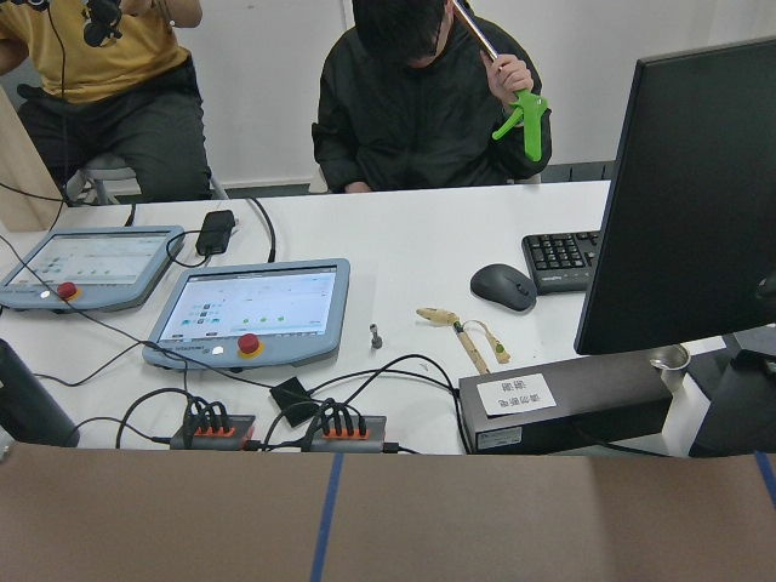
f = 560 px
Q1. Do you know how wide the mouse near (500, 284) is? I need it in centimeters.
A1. 6cm.

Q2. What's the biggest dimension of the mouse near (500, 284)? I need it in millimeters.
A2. 100mm.

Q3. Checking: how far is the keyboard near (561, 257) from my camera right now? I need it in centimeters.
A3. 90cm.

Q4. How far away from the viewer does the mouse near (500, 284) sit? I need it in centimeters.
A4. 86cm.

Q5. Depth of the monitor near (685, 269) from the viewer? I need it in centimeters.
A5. 52cm.

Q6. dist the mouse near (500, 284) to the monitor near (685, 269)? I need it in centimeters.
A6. 35cm.

